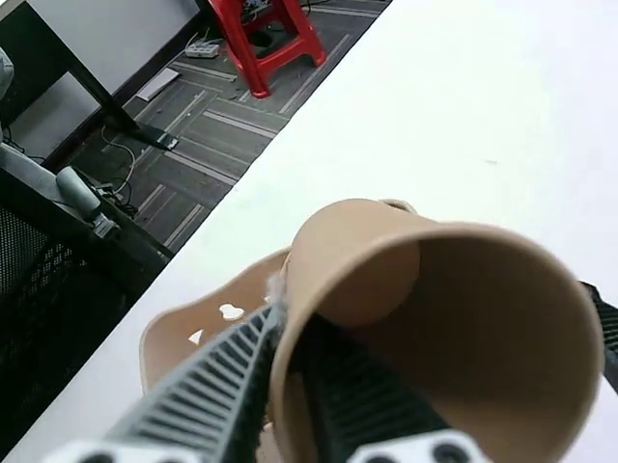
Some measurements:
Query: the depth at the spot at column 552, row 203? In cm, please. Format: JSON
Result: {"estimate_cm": 31.1}
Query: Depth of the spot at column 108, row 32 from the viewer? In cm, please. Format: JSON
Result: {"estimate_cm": 177.0}
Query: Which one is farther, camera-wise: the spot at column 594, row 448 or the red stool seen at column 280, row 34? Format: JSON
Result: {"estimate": "red stool seen at column 280, row 34"}
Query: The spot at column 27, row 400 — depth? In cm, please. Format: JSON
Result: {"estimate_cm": 61.4}
